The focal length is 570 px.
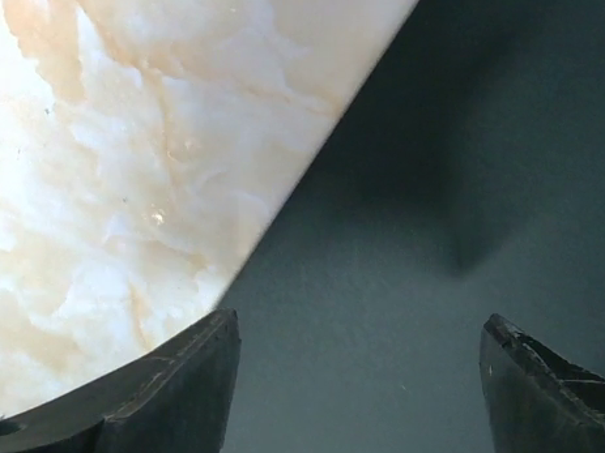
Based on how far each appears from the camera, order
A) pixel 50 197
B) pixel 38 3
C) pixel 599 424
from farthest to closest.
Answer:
pixel 50 197, pixel 38 3, pixel 599 424

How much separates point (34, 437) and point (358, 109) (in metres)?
0.10

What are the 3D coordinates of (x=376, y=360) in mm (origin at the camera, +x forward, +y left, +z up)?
(177, -24, -43)

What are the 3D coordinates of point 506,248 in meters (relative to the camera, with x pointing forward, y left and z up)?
(0.159, -0.059, -0.006)

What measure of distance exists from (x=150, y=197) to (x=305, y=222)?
1.66 inches

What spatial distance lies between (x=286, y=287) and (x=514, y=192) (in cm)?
7.0

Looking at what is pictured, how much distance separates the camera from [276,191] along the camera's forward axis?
0.509ft

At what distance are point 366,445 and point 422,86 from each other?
0.404 ft

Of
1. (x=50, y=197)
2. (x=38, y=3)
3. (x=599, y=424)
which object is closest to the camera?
(x=599, y=424)

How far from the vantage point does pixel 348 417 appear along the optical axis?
187 millimetres

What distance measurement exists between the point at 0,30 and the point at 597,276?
17.2cm

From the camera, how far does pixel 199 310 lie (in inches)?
6.77

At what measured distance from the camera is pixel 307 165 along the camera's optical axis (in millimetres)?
152

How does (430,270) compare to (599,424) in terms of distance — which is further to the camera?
(430,270)

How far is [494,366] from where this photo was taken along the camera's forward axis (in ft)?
0.42

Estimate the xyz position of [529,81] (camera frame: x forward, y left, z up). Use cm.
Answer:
(13.9, -5.7, 3.7)

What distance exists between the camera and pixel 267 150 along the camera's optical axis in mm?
151

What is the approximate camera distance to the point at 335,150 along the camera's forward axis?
0.491 feet

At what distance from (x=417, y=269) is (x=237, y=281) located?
53mm

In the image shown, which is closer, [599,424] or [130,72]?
[599,424]

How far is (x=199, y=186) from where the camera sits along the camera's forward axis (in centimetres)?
15.6

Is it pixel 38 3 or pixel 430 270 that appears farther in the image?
pixel 430 270

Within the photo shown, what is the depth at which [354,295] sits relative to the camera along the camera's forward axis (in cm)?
16.8
